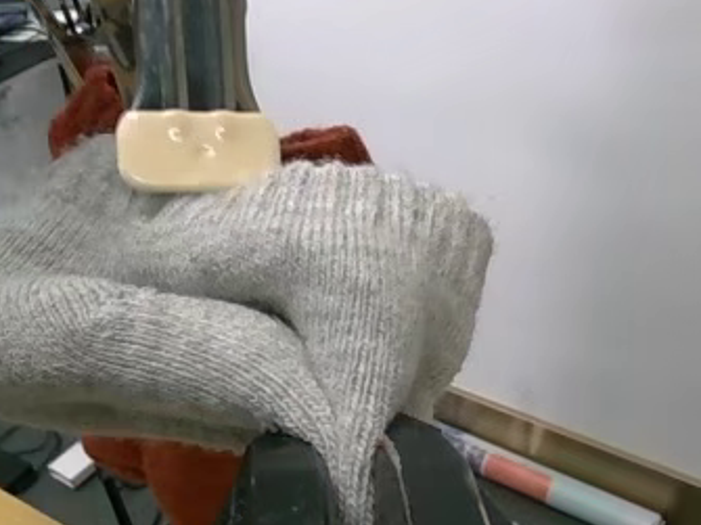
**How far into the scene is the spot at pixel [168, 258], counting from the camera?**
Roughly 10.1 cm.

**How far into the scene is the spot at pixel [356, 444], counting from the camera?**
Roughly 8.4 cm.

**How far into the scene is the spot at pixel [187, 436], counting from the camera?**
Roughly 9.6 cm.

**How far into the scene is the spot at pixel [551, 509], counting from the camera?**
Roughly 118.2 cm.

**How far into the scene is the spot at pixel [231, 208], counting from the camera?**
Roughly 10.2 cm.

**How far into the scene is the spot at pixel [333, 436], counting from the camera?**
Roughly 8.4 cm.

